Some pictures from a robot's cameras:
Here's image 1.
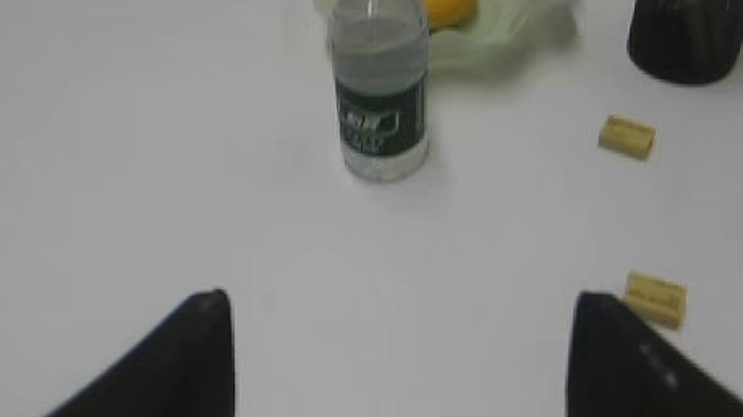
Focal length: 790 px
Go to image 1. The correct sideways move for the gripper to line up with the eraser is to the right.
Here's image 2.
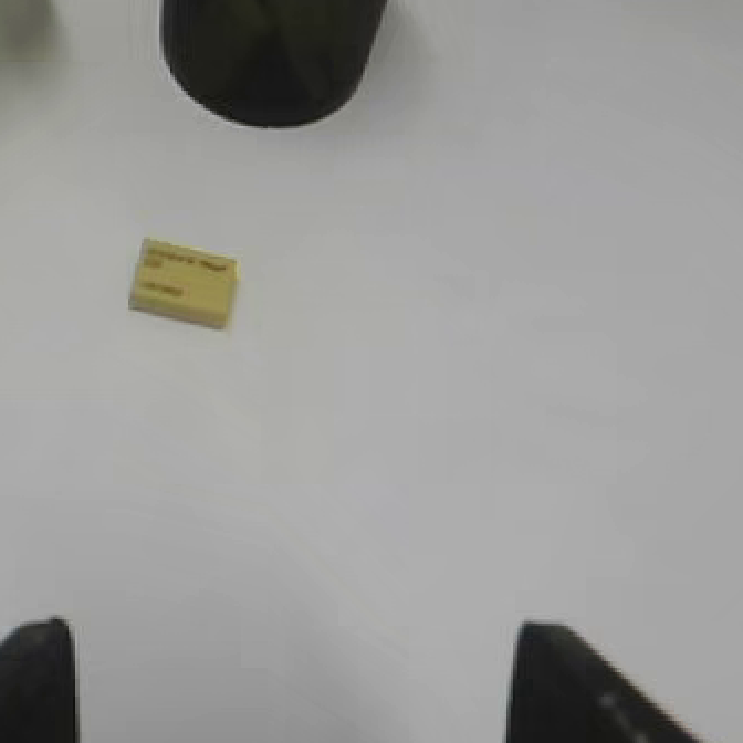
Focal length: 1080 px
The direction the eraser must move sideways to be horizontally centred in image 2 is right.
